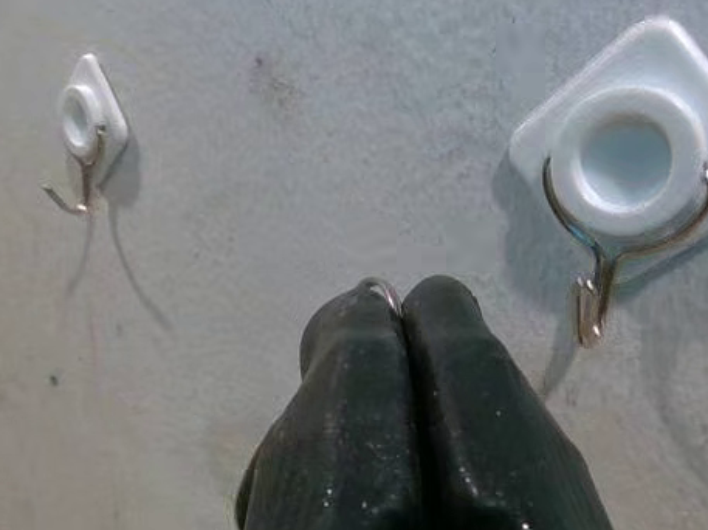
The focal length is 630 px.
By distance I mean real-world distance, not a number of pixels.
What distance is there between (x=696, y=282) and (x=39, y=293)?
1.017 ft

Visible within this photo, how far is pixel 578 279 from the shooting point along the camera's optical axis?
14.4 cm

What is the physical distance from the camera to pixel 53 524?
38.5cm

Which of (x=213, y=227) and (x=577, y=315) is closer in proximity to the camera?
(x=577, y=315)

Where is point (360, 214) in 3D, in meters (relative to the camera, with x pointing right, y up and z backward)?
(0.001, 0.014, -0.183)

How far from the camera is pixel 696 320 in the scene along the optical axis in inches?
5.17

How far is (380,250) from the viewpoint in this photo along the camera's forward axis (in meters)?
0.18

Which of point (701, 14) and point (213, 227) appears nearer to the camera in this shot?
point (701, 14)

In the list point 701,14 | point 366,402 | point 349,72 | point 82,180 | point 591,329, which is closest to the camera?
point 366,402

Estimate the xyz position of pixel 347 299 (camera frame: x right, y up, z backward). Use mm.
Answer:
(-1, -5, -96)

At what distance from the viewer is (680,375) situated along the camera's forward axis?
135 millimetres

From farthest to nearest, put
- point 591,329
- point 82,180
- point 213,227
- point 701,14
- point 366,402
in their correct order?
point 82,180
point 213,227
point 591,329
point 701,14
point 366,402

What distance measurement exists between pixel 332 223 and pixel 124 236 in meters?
0.12

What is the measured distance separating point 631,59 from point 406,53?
5.7 centimetres

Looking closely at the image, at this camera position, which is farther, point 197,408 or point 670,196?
point 197,408

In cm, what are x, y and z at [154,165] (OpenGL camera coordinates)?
(-7.7, 3.8, -24.2)

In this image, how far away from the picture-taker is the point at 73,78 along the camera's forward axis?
0.26m

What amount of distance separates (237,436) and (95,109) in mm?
141

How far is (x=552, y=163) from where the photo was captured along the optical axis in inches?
5.32

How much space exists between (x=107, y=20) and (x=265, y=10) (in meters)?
0.09

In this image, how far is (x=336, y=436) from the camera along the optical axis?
0.199ft

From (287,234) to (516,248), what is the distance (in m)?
0.08

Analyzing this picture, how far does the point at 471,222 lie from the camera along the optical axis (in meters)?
0.16
